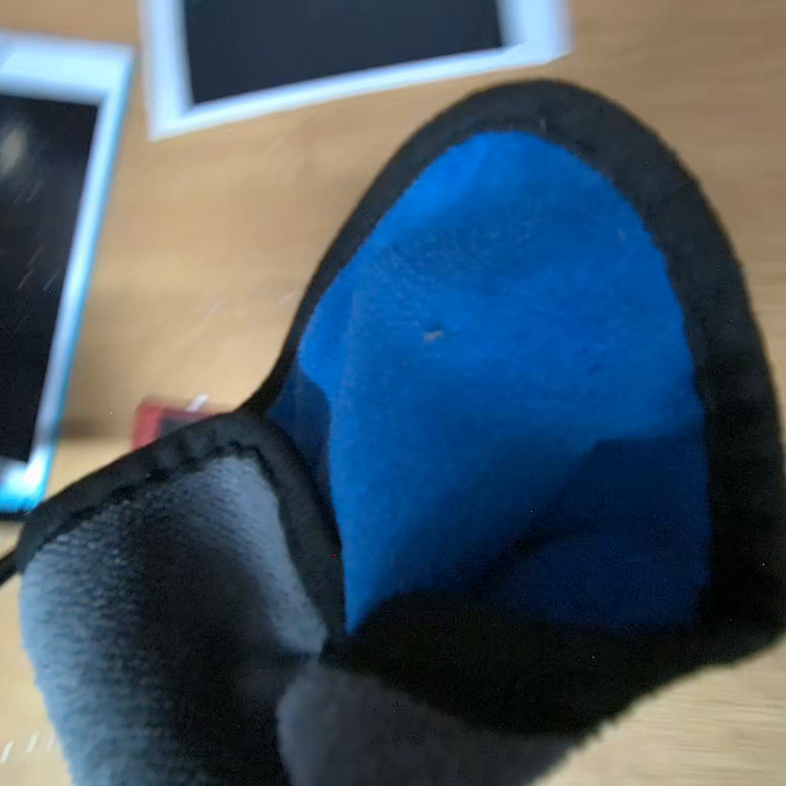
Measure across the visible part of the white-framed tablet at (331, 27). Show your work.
True size ≈ 26.5 cm
Opposite edges: (142, 44), (568, 8)
Apparent size = √((568 - 142)² + (44 - 8)²) = 428 px
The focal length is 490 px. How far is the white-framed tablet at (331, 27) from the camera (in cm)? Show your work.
Depth = focal length · true size / apparent size = 490 · 26.5 / 428 = 30.3 cm
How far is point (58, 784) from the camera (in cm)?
29.4
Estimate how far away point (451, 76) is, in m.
0.29
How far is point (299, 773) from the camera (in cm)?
6.2
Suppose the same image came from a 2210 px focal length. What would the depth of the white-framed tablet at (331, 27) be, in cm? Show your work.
Depth = focal length · true size / apparent size = 2210 · 26.5 / 428 = 136.8 cm
